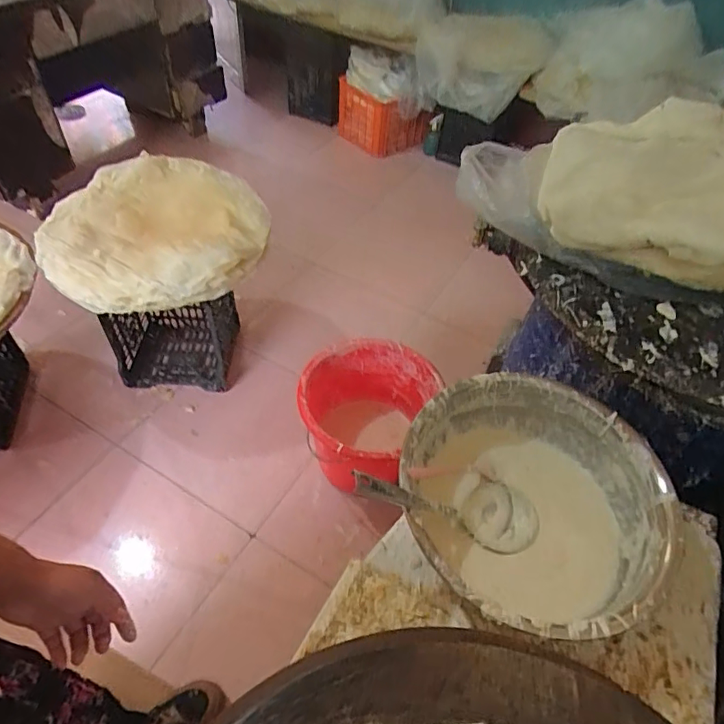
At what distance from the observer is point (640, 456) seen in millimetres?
779

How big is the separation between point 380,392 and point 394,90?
1.707 meters

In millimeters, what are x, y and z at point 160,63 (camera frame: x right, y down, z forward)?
(-872, -1291, 2230)

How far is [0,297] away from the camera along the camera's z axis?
1.138 meters

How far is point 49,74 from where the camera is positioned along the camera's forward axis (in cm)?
231.3

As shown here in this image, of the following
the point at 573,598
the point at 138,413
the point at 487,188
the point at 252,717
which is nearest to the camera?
the point at 252,717

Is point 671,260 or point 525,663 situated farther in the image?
point 671,260

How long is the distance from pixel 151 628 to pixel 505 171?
129.4cm

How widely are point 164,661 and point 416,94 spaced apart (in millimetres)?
2399

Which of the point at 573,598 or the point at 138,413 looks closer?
the point at 573,598

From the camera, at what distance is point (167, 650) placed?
1174 millimetres

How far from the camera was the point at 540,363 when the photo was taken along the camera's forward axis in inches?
41.16

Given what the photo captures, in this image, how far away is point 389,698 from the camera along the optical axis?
1.346 feet

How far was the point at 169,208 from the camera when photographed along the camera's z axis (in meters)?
1.348

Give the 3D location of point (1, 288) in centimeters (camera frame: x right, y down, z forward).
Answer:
(-79.8, -16.3, 114.3)

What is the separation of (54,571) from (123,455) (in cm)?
102.9

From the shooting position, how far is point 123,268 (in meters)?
1.201

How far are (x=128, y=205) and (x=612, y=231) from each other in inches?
45.80

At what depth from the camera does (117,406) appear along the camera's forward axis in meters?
1.562

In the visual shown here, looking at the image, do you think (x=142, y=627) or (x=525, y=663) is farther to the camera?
(x=142, y=627)

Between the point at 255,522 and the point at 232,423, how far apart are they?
1.044 feet

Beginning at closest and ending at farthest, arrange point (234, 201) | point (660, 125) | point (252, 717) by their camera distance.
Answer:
point (252, 717) → point (660, 125) → point (234, 201)

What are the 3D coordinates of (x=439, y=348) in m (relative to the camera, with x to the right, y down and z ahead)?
(0.269, -0.047, 1.805)
